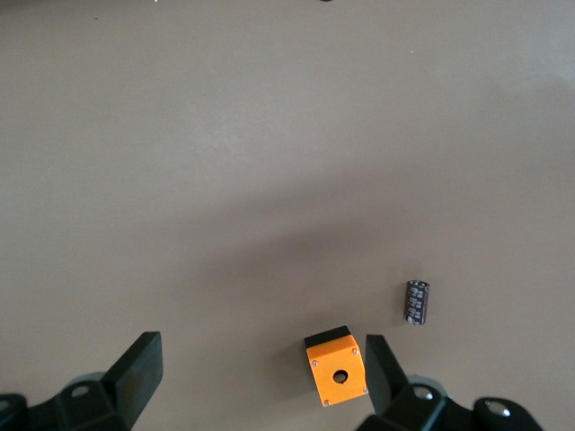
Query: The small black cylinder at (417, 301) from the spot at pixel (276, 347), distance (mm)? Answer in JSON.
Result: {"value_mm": 227}
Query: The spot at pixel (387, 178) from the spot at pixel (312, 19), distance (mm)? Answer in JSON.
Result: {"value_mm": 244}
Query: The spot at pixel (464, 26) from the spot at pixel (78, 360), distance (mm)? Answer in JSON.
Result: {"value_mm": 743}
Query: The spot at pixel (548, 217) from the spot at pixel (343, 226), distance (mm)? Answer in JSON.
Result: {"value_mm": 331}
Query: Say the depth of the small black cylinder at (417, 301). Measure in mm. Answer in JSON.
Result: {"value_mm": 521}
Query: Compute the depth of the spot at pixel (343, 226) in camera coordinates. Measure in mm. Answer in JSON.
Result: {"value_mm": 518}
